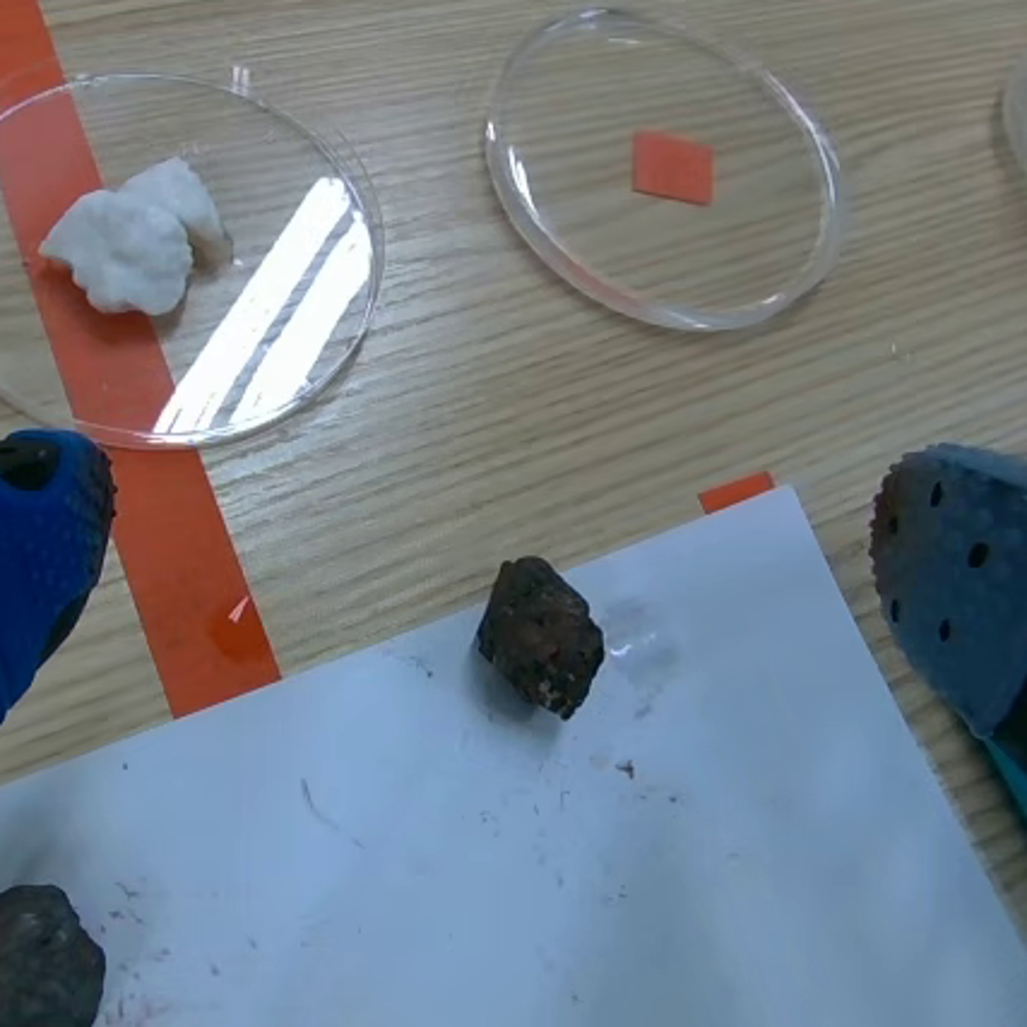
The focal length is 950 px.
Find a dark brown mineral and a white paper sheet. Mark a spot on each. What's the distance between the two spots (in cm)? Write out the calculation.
Dark brown mineral: at (539, 633), depth ≈ 16.6 cm
White paper sheet: at (369, 843), depth ≈ 16.2 cm
Offset across the image ≈ 4.6 cm
Depth offset = 16.6 − 16.2 = 0.4 cm
Straight-line distance = √(offset across the image² + depth offset²) = √(4.6² + 0.4²) = 4.6 cm
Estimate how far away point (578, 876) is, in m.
0.167
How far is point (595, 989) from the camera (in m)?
0.161
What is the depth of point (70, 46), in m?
0.211
